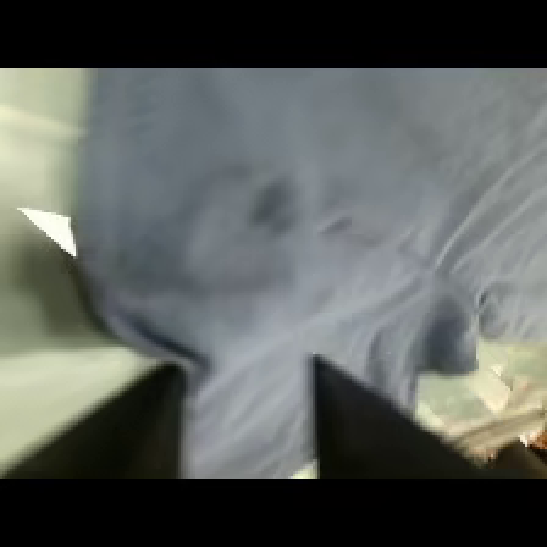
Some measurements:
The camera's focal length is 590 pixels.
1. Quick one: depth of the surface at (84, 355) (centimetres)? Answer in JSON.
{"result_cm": 15.7}
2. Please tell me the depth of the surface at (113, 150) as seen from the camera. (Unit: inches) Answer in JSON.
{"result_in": 4.7}
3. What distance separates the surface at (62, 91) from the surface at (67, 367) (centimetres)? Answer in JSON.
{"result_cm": 7.8}
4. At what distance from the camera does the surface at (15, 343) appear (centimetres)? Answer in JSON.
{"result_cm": 14.1}
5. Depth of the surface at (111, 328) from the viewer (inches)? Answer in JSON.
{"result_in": 6.1}
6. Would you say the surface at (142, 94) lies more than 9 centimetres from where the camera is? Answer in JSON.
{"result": true}
